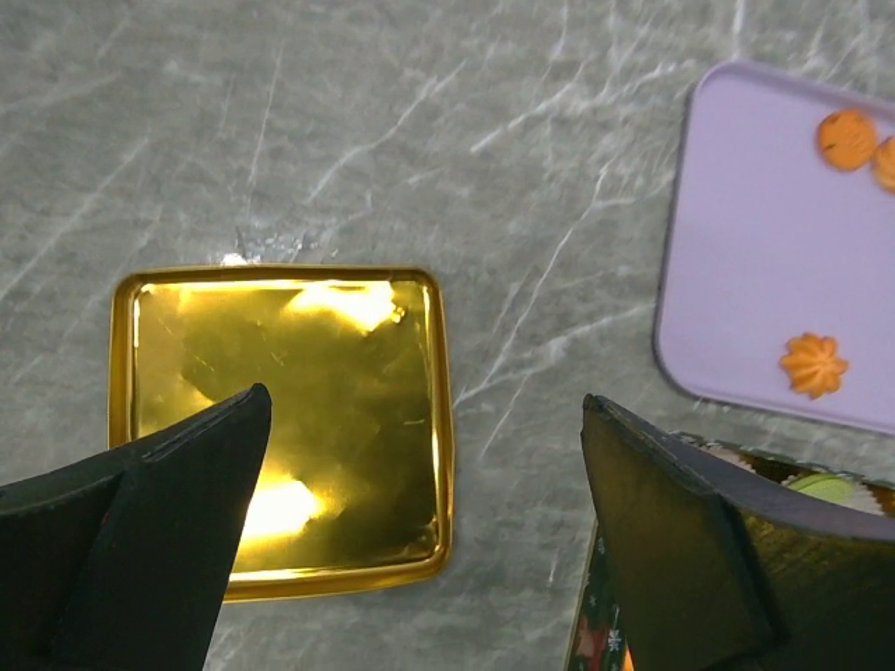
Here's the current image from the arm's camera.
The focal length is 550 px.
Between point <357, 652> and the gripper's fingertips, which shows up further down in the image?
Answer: point <357, 652>
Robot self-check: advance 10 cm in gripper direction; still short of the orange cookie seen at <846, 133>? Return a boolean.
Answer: true
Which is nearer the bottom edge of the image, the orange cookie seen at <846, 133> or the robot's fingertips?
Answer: the robot's fingertips
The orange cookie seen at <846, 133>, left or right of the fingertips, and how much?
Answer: 27.5 cm right
